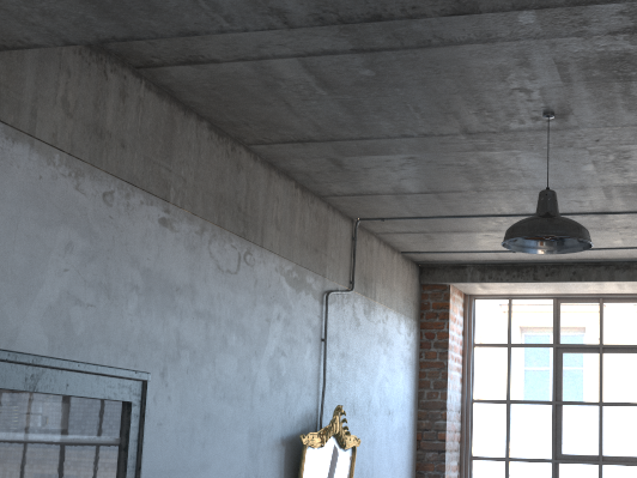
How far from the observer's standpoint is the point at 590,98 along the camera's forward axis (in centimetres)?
558

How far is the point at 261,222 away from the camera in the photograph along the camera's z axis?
7051 millimetres

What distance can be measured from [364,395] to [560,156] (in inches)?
127

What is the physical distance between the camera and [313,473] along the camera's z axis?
761 centimetres

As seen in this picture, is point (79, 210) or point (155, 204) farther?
point (155, 204)

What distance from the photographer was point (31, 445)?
3727mm

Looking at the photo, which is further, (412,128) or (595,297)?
(595,297)

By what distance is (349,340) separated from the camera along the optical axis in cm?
868

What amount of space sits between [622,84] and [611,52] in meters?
0.45

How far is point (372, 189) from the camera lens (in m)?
7.83

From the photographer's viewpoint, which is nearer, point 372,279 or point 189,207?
point 189,207

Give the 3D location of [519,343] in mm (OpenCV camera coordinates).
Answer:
(2142, 1113, 11196)

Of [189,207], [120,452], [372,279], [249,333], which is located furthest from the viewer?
[372,279]

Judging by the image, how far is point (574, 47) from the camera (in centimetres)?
490

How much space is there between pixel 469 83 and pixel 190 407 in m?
2.39

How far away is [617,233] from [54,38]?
6.07 metres

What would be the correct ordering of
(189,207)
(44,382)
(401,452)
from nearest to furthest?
(44,382), (189,207), (401,452)

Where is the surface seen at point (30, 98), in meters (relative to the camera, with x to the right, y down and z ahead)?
(-1.24, -0.60, 4.73)

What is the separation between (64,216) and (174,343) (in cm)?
122

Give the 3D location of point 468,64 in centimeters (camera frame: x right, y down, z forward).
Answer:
(74, -86, 520)

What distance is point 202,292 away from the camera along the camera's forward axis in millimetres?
6230

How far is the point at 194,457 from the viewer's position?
6.08m

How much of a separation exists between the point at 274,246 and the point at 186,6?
12.4 ft
